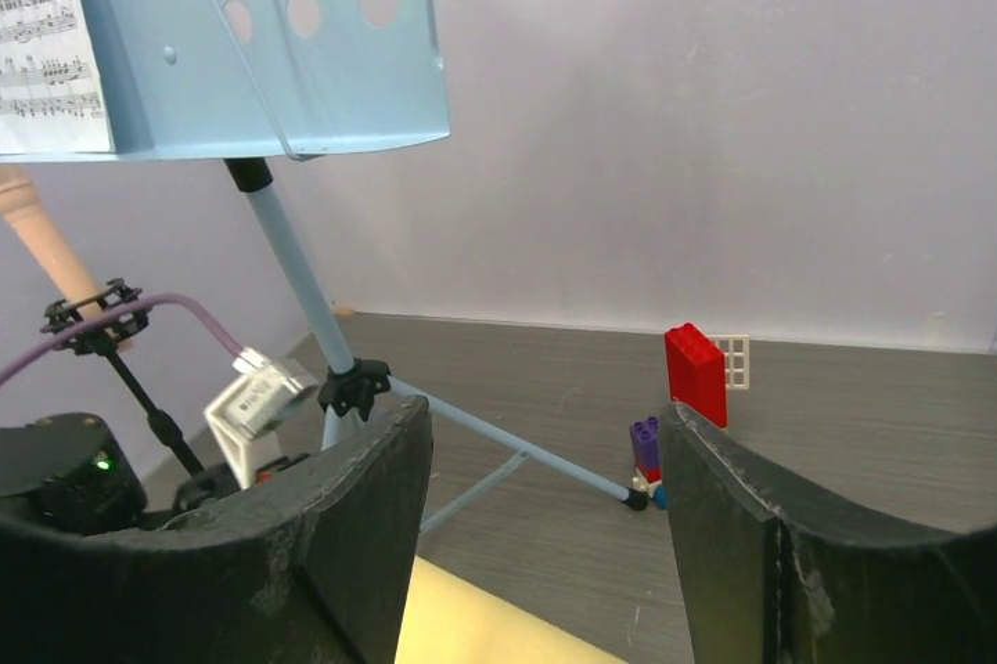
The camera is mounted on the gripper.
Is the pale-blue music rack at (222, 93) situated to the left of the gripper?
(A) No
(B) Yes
B
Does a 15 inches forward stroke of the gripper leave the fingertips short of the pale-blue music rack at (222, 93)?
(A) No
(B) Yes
A
